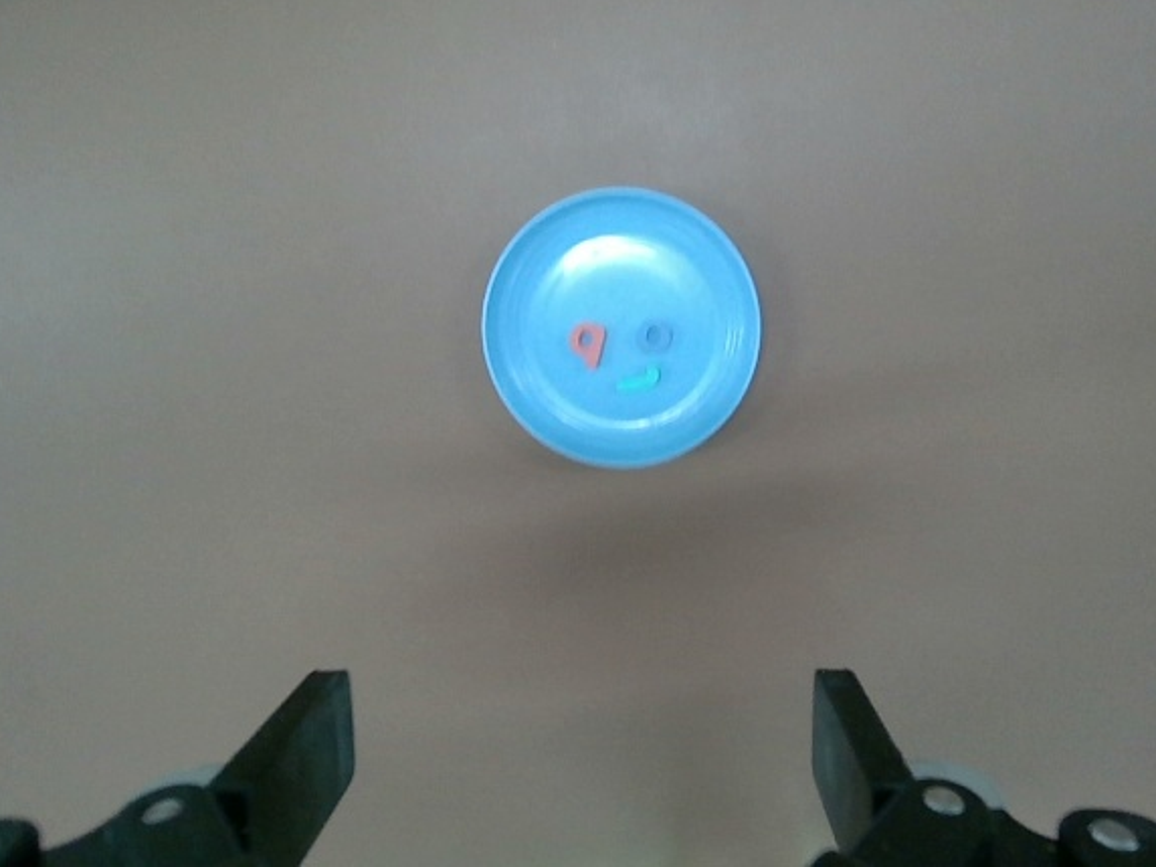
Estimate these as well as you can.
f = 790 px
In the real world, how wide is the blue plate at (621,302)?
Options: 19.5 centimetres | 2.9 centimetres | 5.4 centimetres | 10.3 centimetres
19.5 centimetres
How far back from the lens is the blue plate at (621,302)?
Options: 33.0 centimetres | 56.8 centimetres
56.8 centimetres
